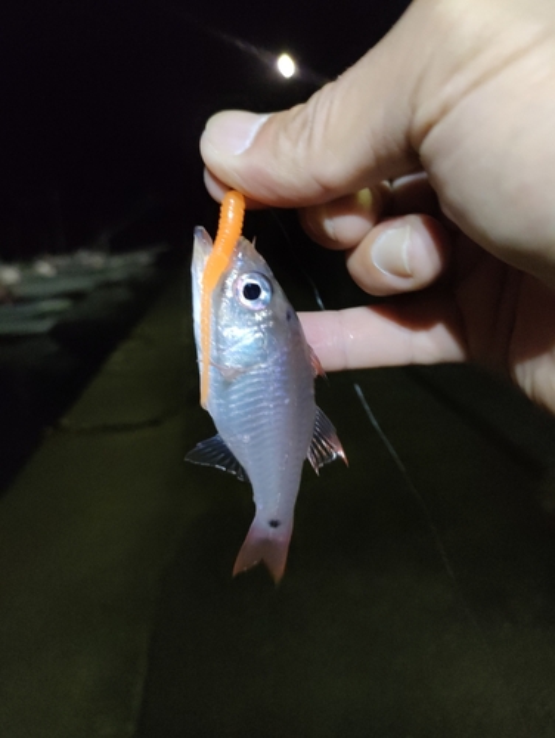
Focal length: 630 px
1. Tell me how wide the fish seen at <254, 385> is. I need it in cm.
about 2.9 cm
2. The length of the orange soft lure seen at <216, 272> is what? I need it in cm.
about 5.1 cm
3. Looking at this picture, how long is the fish seen at <254, 385>? I need it in cm.
about 9.2 cm
4. Need depth of the fish seen at <254, 385> from the camera. I need it in cm.
about 14.9 cm
